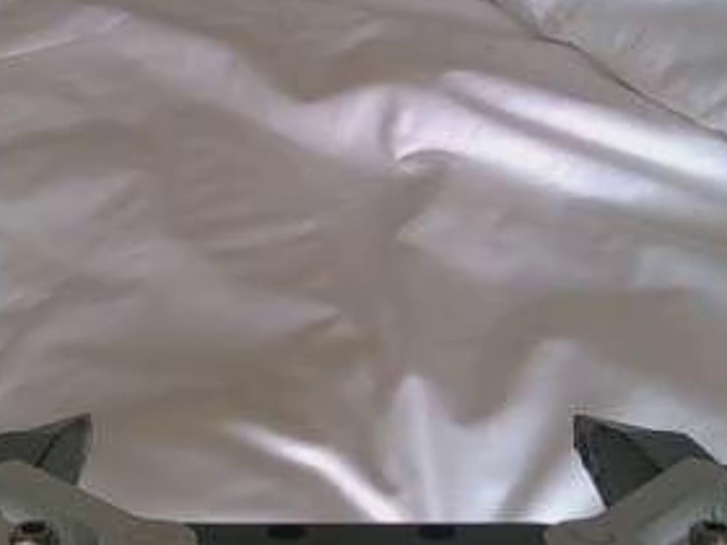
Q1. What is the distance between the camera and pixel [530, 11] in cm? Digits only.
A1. 64.2

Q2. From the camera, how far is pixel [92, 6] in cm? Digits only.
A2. 81.5

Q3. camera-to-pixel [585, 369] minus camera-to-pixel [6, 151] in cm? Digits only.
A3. -25.7

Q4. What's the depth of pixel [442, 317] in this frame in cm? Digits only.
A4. 45.2

